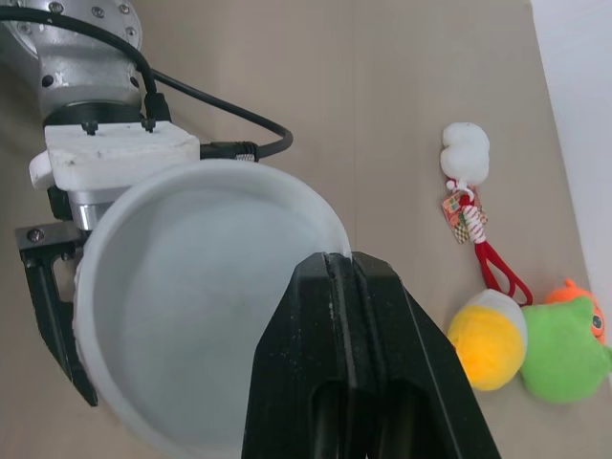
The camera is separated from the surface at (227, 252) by 10.2 centimetres.
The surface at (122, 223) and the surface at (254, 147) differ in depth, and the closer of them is the surface at (122, 223).
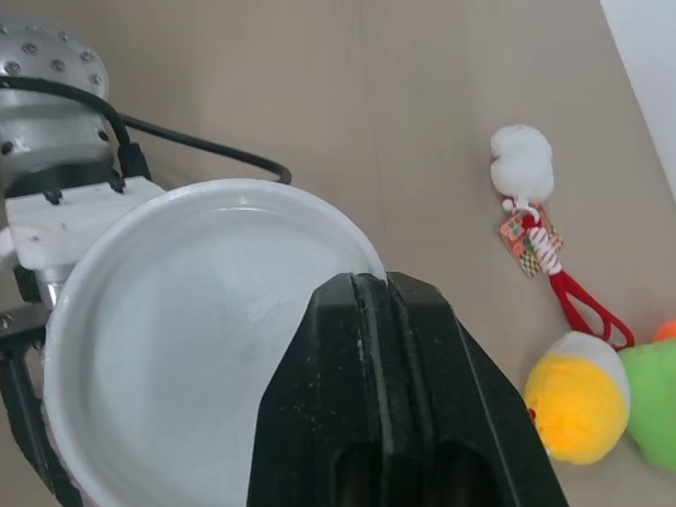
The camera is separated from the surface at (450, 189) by 38.7 centimetres.
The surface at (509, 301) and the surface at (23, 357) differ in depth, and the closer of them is the surface at (23, 357).
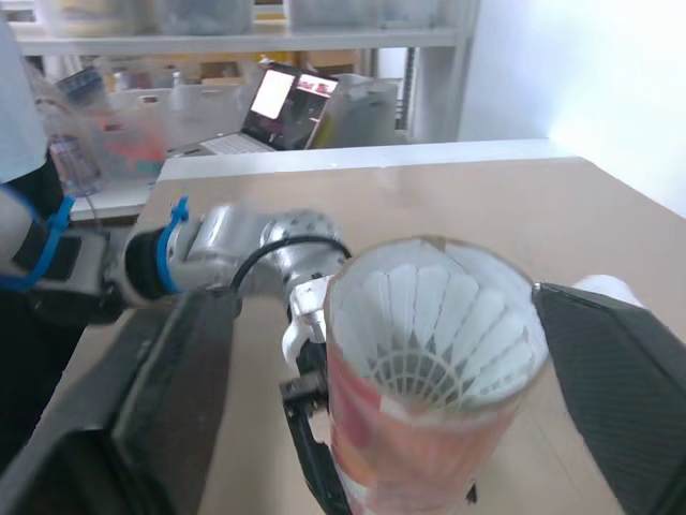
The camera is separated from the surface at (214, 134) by 116.4 centimetres.
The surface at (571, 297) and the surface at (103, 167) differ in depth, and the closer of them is the surface at (571, 297).
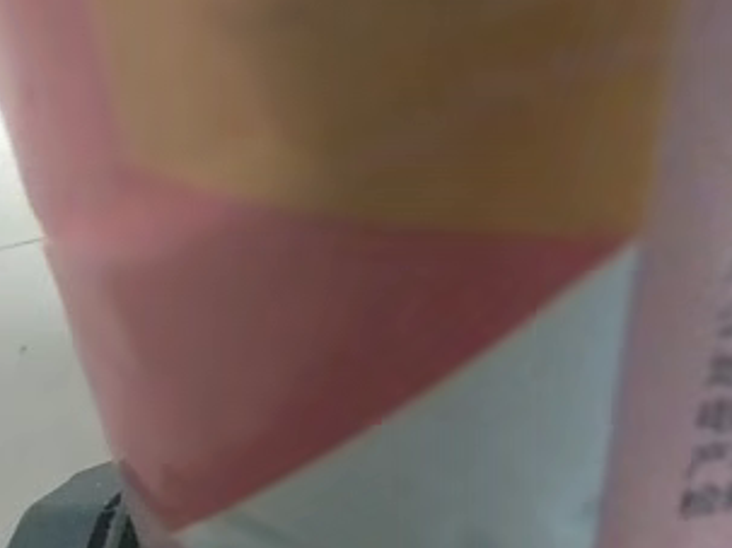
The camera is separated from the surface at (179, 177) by 5.0 centimetres.
